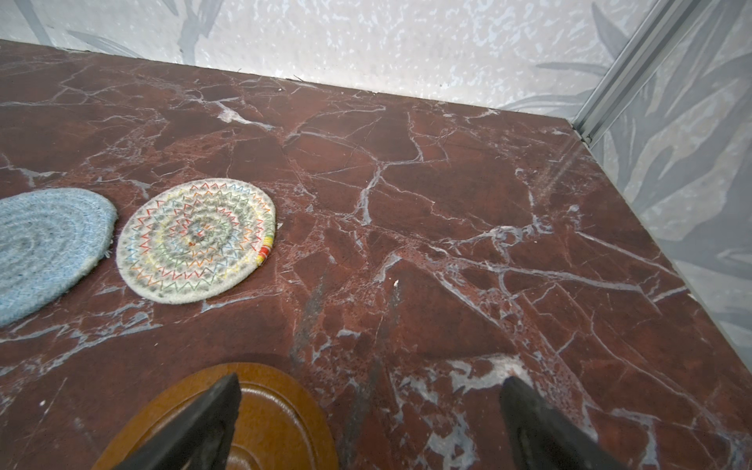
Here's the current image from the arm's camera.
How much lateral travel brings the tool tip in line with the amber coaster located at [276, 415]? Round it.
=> For the amber coaster located at [276, 415]: 4 centimeters left.
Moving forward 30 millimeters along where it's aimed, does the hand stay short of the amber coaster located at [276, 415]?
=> No
